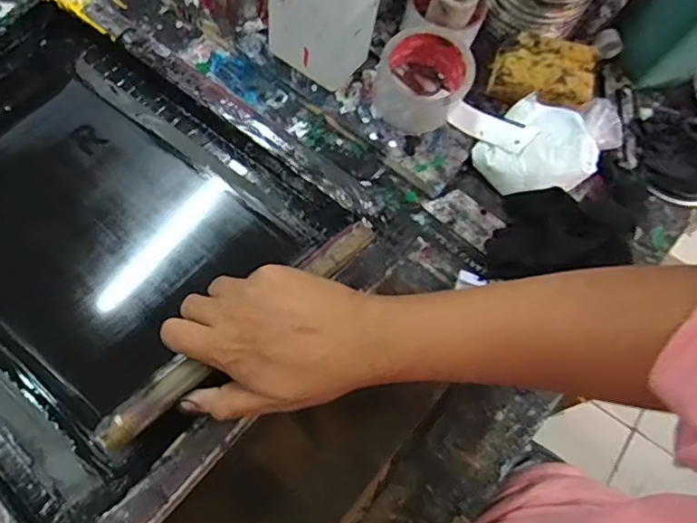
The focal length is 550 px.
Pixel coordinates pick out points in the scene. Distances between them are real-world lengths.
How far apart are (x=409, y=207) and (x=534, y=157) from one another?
126 millimetres

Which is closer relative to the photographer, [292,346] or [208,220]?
[292,346]

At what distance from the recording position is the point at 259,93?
61.6 centimetres

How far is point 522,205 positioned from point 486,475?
0.852 ft

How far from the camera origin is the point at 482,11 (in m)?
0.631

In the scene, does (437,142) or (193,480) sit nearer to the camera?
(193,480)

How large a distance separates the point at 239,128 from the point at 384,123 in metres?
0.161

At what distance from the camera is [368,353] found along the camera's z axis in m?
0.349

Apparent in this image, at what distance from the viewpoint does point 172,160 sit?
529 millimetres

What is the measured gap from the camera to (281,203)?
51.8 cm

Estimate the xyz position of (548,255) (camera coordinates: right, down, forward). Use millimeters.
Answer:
(182, -5, 562)

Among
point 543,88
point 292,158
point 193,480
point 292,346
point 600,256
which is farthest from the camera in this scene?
point 543,88

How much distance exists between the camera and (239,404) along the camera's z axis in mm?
349

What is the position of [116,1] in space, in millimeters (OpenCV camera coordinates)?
(-278, -312, 633)

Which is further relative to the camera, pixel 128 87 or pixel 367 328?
pixel 128 87

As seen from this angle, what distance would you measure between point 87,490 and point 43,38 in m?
0.497

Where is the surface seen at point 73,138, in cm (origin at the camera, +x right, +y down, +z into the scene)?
(-27.9, -12.5, 52.7)

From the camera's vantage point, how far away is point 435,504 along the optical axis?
47.7 centimetres

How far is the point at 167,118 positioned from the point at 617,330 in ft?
1.443

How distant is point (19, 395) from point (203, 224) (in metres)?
0.216

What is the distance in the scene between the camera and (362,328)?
35.1 cm

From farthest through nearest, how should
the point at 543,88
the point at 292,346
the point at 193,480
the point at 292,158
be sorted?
the point at 543,88
the point at 292,158
the point at 193,480
the point at 292,346

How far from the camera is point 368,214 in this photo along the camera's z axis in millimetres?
486
